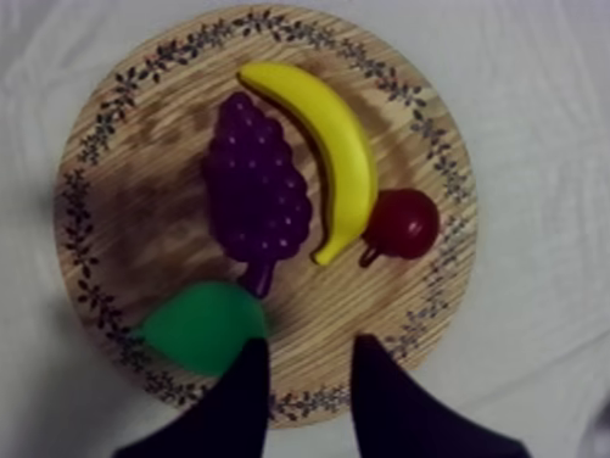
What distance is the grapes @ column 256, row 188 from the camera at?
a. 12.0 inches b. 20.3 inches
a
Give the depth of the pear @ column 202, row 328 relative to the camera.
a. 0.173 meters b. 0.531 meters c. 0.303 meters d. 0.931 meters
c
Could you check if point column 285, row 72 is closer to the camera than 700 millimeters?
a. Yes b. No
a
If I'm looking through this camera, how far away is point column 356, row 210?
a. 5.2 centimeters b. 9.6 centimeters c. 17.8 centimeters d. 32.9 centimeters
d
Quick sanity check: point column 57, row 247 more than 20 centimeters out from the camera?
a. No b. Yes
b
